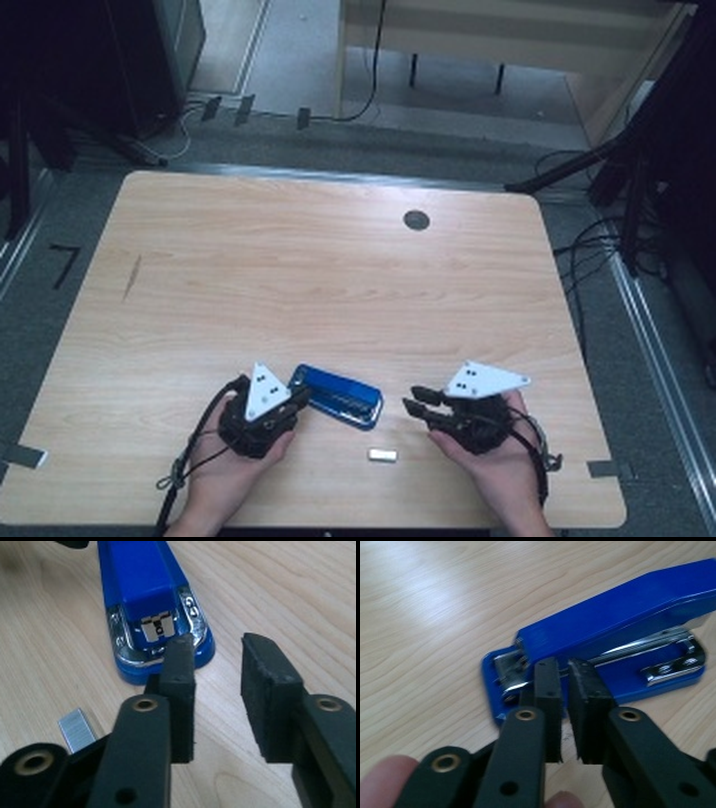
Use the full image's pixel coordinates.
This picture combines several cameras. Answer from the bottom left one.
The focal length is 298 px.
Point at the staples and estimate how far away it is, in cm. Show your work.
Pixel: (76, 727)
Edge pixels: (63, 737), (89, 724)
Span in the image = sqrt((89 - 63)**2 + (737 - 724)**2) = 29 px
Actual span ~ 1.5 cm
Depth = focal length * actual span / span in the image = 298 * 1.5 / 29 = 15.4 cm
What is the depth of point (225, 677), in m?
0.168
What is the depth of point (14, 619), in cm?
20.4
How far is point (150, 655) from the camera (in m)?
0.161
